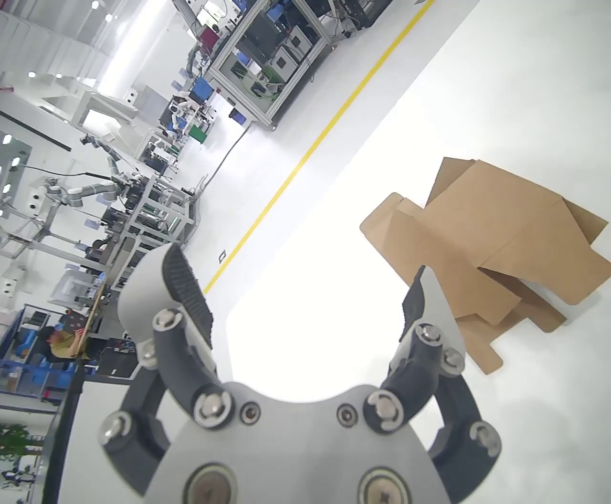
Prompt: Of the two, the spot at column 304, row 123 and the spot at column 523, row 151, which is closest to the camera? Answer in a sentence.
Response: Pretty sure it's the spot at column 523, row 151.

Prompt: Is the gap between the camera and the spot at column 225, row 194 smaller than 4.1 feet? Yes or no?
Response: No

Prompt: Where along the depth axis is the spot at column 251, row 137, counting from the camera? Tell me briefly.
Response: Estimated at 10.8 feet.

